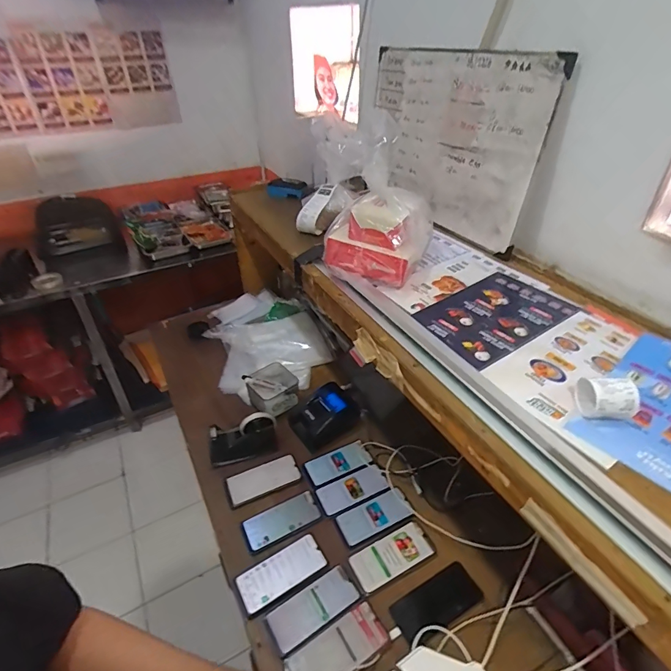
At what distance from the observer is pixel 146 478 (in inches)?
69.81

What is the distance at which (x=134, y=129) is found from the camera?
1873 millimetres

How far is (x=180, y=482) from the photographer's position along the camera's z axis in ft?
5.848

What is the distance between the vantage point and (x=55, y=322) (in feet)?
5.452

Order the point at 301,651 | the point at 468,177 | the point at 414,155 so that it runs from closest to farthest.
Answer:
the point at 301,651 → the point at 468,177 → the point at 414,155

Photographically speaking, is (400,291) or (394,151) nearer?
(400,291)

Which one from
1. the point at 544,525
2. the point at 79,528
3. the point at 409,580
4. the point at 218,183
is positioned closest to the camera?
the point at 544,525

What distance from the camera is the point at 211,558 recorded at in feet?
5.040

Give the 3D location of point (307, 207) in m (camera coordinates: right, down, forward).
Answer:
(-0.069, -0.323, 1.024)

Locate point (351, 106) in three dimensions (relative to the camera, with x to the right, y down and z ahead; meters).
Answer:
(0.081, -1.168, 2.077)

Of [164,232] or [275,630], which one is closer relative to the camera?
[275,630]

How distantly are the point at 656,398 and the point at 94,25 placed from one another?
200.6cm

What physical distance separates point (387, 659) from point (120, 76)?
2.142 m

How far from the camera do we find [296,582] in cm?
75.8

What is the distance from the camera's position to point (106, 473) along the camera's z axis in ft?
5.793

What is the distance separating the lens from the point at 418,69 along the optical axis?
1.010 meters

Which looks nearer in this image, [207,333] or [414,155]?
[414,155]

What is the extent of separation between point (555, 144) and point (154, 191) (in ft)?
5.500

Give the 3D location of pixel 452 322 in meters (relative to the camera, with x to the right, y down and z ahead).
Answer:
(0.216, -0.024, 0.749)

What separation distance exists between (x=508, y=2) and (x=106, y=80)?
1611mm

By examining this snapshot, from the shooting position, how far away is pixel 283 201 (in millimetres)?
1207

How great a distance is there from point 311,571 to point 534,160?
907 mm

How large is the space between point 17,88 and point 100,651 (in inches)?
76.82
